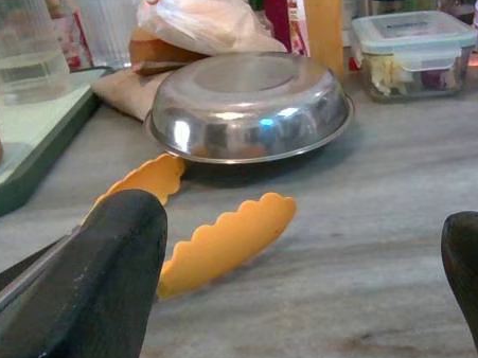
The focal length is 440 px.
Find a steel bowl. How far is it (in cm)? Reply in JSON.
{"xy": [241, 108], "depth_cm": 30.2}
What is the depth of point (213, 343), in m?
0.191
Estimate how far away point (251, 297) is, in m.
0.213
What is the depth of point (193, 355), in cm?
18.7
